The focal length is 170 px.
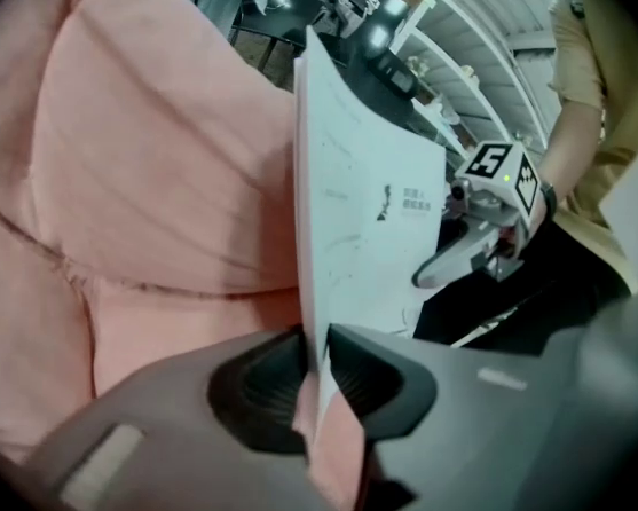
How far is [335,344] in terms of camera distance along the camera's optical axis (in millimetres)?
104

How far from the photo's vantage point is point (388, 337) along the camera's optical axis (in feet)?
0.288

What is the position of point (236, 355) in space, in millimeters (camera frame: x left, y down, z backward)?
(37, 47, -69)

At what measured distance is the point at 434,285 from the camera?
0.149 metres

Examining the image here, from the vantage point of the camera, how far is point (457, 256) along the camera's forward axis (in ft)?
0.441

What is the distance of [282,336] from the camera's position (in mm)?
93

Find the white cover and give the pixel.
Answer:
[363, 218]

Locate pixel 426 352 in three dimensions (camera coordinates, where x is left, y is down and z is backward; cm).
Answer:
(-4.7, 4.3, -6.6)

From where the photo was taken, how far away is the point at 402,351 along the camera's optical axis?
0.233 feet

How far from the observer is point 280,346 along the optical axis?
0.085 meters

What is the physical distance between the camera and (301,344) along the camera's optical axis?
0.341ft
